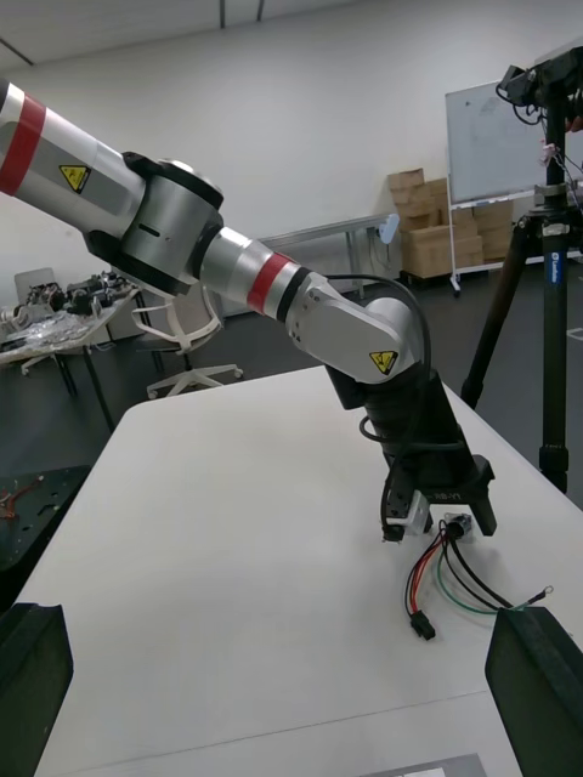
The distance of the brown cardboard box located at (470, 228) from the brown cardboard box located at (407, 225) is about 61.3cm.
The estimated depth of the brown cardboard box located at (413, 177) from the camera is 453.8cm.
